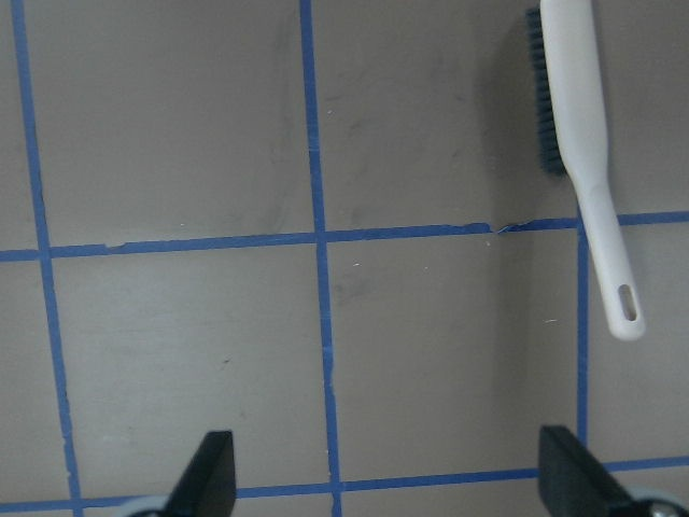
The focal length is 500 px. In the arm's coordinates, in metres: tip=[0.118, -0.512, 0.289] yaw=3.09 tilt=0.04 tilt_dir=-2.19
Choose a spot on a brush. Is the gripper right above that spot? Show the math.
Brush: pixel (573, 129)
Spot straight below the gripper: (354, 303)
Error right in the picture ≈ 0.170 m
Error up in the picture ≈ 0.142 m
Picture right, in the arm's axes = (cos(yaw), sin(yaw)) = (cos(3.09), sin(3.09)) = (-0.999, 0.052)
Picture up, in the arm's axes = (-sin(yaw), cos(yaw)) = (-0.052, -0.999)
Move = error right × picture right + error up × picture up = 0.170 × (-0.999, 0.052) + 0.142 × (-0.052, -0.999) = (-0.177, -0.133) m
Target = tip + move = (0.118, -0.512) + (-0.177, -0.133) = (-0.059, -0.645) m
Length of the move = √((-0.177)² + (-0.133)²) = 0.221 m
Lined up (within 0.02 m)? 0.221 ≥ 0.02, so no
